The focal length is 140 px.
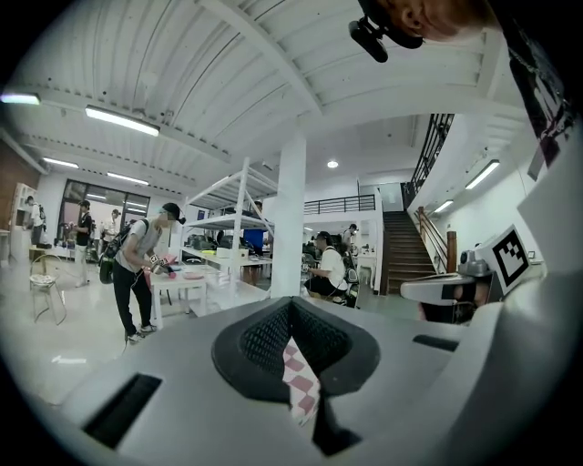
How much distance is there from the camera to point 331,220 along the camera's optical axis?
6.742m

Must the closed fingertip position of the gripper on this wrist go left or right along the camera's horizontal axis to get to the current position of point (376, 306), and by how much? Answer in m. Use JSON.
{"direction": "right", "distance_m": 1.440}

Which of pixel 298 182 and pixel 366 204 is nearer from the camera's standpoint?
pixel 298 182

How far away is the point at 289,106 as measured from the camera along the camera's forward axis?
138.3 centimetres

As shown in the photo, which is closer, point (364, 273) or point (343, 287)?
point (343, 287)

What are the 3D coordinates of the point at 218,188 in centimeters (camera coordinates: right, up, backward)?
(-87.8, 52.2, -156.8)

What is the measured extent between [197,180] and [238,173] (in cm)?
333.4

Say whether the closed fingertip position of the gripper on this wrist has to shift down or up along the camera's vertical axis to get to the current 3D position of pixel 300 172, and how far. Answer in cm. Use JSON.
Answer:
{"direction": "up", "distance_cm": 73.4}

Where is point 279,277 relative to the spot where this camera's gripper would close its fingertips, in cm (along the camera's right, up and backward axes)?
(-10.4, -42.0, -123.9)

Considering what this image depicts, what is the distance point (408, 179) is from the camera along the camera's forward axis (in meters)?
5.151

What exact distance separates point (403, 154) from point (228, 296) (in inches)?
299.38

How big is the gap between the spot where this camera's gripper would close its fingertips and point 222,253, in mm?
1358

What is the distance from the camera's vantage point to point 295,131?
1.537m

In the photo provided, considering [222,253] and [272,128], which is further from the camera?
[272,128]

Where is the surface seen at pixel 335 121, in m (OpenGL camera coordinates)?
(0.543, 1.262, -1.295)

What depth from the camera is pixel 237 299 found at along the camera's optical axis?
1264mm

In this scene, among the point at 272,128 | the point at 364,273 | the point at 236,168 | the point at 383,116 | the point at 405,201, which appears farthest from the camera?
the point at 405,201

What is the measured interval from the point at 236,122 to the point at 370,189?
263.95 inches

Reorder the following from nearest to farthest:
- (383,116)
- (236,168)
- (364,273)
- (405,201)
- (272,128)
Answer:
(383,116) < (272,128) < (236,168) < (364,273) < (405,201)

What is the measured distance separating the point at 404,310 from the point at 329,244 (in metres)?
1.644

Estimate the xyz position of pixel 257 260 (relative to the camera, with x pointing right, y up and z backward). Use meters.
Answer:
(-0.317, -0.307, -1.356)

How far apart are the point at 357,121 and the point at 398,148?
18.551ft

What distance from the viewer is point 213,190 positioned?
162.2 cm

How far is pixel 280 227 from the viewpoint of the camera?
4.662 feet

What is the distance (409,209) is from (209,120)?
6.967 metres

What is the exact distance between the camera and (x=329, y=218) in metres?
6.817

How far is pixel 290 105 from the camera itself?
4.490 ft
